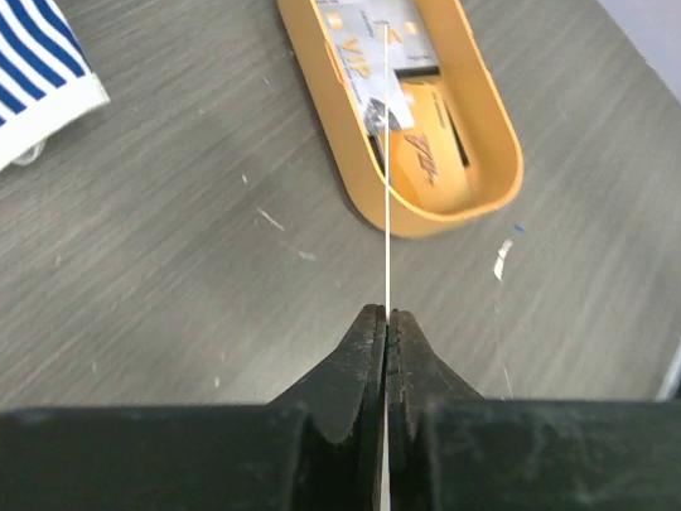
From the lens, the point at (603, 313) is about 36 cm away.
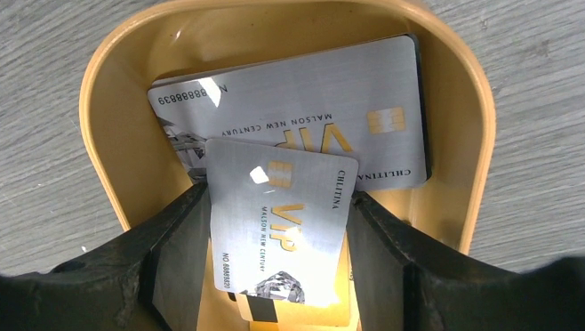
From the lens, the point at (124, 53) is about 10 cm away.
